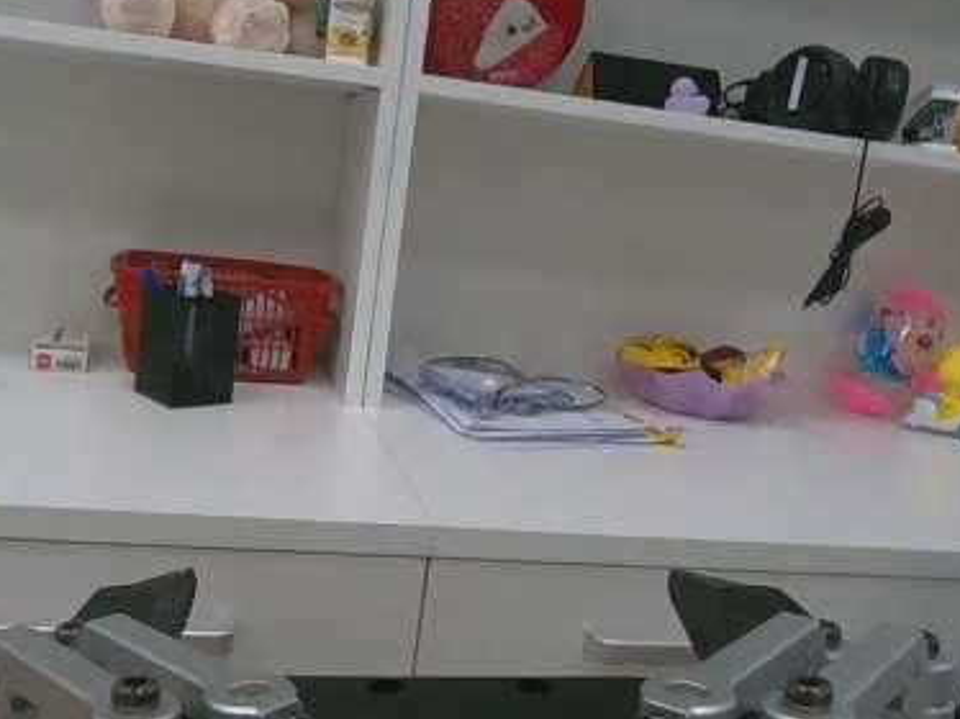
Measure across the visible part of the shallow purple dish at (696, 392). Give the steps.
True span ≈ 16.1 cm
Endpoints: (627, 386), (765, 399)
Span in the image = √((765 - 627)² + (399 - 386)²) = 139 px
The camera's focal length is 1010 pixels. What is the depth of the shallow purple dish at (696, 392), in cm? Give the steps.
Distance = focal length × true span / span in the image = 1010 × 16.1 / 139 = 117.0 cm
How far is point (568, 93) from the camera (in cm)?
126.1
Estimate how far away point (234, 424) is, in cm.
93.3
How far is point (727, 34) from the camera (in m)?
1.29
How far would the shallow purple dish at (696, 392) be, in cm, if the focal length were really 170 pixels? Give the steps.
Distance = focal length × true span / span in the image = 170 × 16.1 / 139 = 19.7 cm
